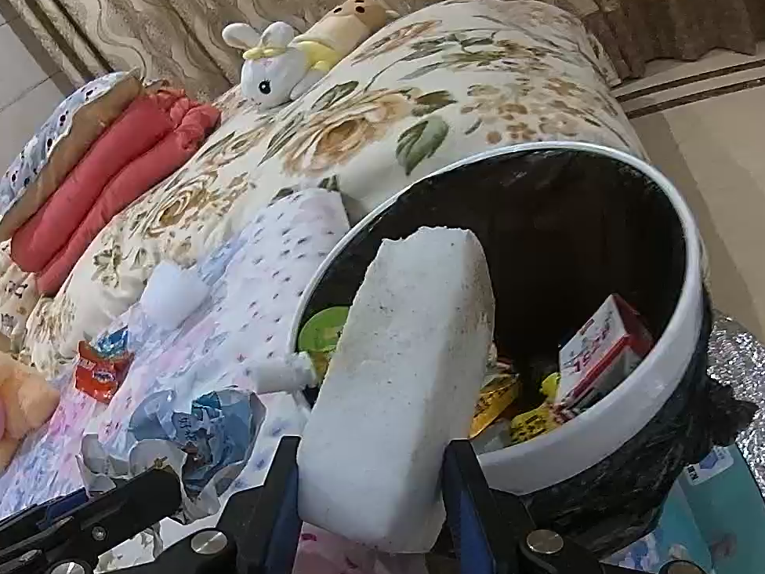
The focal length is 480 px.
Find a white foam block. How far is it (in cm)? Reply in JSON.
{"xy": [401, 384], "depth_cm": 11.6}
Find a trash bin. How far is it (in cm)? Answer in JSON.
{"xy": [571, 225], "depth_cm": 26.4}
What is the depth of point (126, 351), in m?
0.462
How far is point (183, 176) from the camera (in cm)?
80.4
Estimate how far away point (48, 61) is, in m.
1.525
